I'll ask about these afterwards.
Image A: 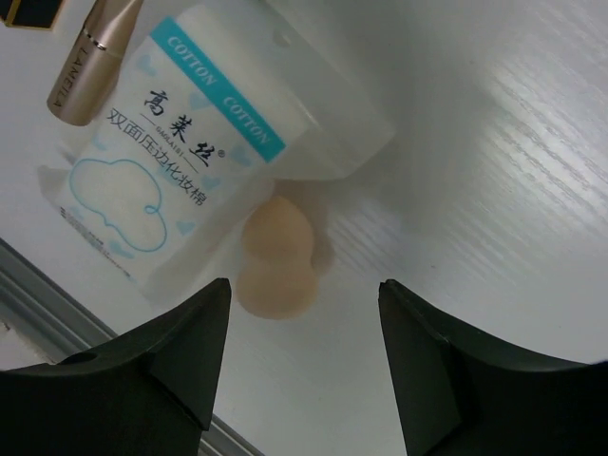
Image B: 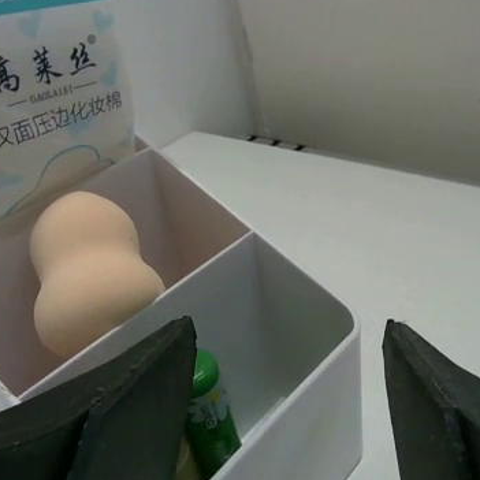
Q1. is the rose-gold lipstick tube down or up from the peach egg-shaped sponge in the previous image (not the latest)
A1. Up.

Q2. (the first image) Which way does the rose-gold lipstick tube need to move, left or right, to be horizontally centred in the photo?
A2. Right.

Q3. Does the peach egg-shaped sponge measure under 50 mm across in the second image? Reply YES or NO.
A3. YES.

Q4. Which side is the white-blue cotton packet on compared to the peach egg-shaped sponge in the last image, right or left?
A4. Left.

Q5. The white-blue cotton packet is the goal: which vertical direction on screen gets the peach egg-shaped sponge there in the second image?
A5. Up.

